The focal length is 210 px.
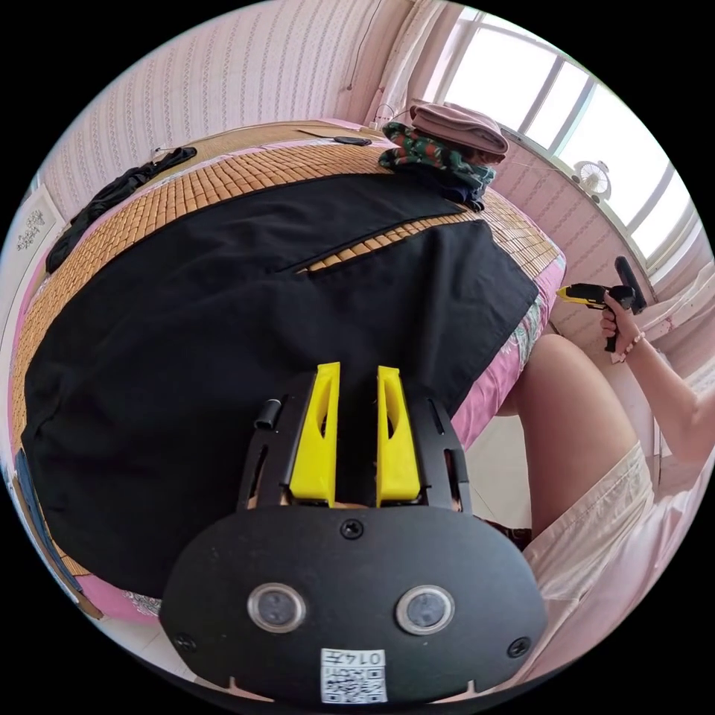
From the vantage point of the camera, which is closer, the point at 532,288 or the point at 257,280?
the point at 257,280

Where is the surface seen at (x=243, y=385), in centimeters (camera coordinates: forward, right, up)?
(18.1, -10.9, -2.0)

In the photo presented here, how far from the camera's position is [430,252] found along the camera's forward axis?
0.31 metres

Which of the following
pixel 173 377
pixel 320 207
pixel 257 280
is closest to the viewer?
pixel 173 377

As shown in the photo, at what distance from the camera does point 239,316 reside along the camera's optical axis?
0.665ft

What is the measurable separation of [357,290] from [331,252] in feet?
0.28

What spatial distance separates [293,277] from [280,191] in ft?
0.96

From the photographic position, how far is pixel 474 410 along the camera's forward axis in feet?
0.80

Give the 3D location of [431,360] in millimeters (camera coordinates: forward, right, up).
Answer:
(225, 80, 5)

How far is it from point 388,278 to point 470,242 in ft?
0.86

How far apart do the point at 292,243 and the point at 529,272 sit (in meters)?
0.58

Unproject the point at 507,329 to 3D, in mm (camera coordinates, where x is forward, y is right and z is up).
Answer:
(288, 240, 56)

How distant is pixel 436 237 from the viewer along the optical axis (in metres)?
0.33

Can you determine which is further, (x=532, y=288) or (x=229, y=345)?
(x=532, y=288)

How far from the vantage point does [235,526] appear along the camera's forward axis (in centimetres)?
4.3

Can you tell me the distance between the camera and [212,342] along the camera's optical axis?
0.622 feet

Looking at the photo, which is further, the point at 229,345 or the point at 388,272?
the point at 388,272

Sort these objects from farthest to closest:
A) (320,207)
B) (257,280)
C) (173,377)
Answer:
(320,207)
(257,280)
(173,377)

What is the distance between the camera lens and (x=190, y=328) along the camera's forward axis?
0.616 ft

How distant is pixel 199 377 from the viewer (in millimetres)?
173

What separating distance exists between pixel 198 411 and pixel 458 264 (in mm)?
418

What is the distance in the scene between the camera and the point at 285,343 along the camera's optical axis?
0.20 meters

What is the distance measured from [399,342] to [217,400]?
19.7 cm
